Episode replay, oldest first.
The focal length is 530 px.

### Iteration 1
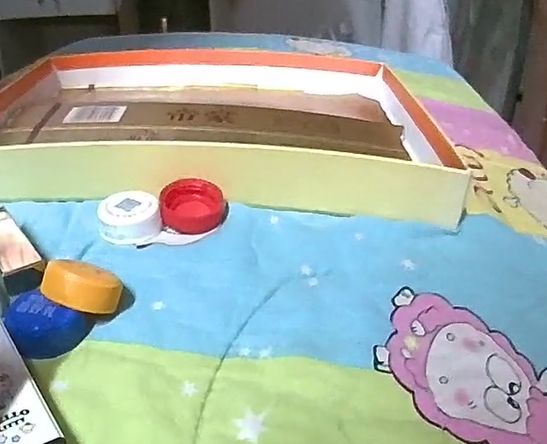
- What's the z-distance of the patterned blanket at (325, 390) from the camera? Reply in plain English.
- It's roughly 17 centimeters from the lens.
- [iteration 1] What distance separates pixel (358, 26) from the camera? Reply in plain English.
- Its depth is about 212 centimeters.

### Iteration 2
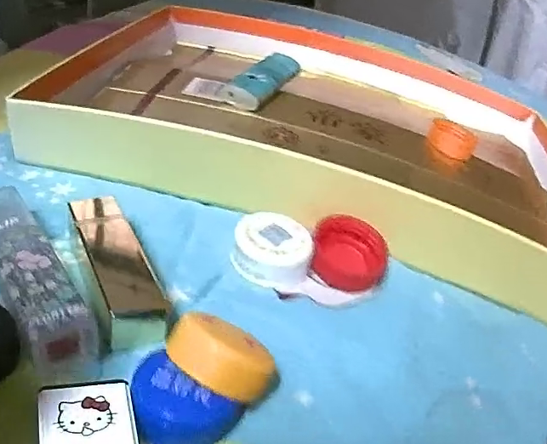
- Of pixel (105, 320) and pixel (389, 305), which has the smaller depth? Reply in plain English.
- I'd say pixel (105, 320).
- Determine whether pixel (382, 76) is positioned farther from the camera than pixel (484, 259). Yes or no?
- Yes.
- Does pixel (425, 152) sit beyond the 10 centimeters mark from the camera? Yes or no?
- Yes.
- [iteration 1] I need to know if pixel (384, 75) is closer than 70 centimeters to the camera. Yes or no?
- Yes.
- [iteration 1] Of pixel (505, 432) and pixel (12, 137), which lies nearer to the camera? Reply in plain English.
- It's pixel (505, 432).

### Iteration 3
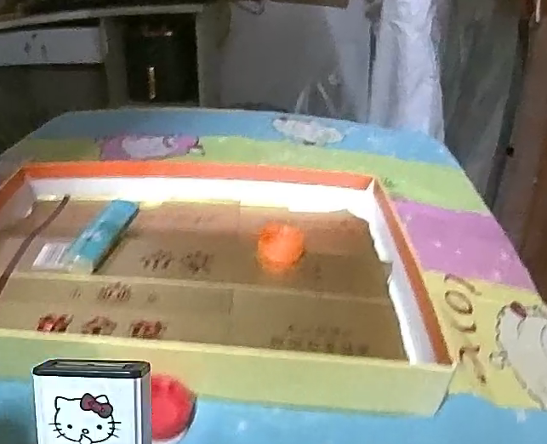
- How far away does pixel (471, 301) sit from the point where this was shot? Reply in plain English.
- I'd say 35 centimeters.
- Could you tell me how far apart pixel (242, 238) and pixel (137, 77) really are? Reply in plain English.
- About 160 centimeters apart.
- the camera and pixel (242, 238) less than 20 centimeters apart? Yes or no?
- No.
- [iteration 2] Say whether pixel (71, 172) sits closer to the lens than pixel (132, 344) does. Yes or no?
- No.

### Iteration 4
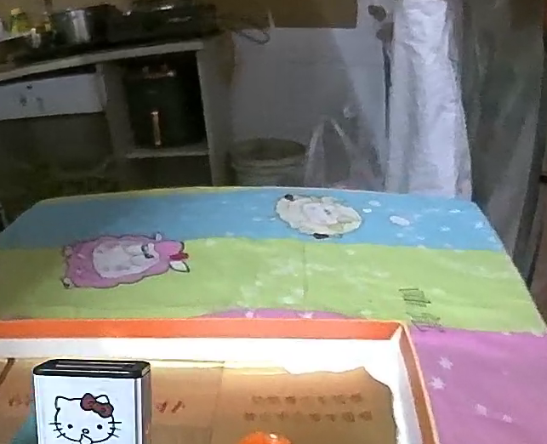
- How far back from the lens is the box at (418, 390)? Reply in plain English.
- Close to 26 centimeters.
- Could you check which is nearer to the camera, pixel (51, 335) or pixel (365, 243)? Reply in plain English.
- Pixel (51, 335) is closest.
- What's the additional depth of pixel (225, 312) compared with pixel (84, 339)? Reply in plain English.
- Just about 6 centimeters.
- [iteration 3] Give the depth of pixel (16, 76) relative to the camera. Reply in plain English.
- 186 centimeters, roughly.
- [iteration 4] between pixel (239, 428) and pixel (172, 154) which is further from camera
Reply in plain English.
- Pixel (172, 154) is more distant.

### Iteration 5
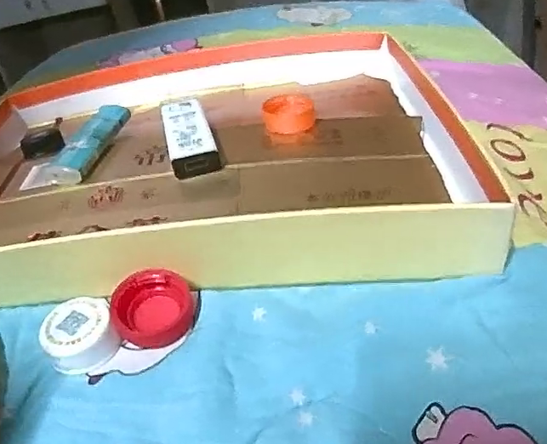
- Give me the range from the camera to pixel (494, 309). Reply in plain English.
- That's 18 centimeters.

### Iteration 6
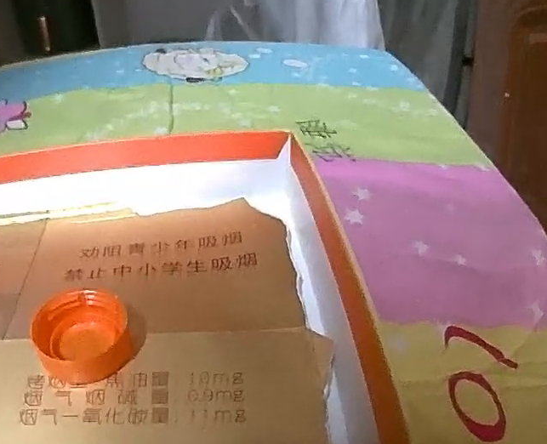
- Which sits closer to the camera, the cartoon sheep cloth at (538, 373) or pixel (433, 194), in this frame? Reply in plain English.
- The closer one is the cartoon sheep cloth at (538, 373).
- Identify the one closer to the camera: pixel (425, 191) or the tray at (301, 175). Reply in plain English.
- I'd say the tray at (301, 175).
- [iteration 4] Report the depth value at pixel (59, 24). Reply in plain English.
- Roughly 163 centimeters.
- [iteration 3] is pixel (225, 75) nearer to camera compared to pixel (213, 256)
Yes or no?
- No.
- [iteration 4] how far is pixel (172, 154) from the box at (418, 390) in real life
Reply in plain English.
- I'd say 157 centimeters.
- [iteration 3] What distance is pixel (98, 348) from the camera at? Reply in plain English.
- 22 centimeters from the camera.
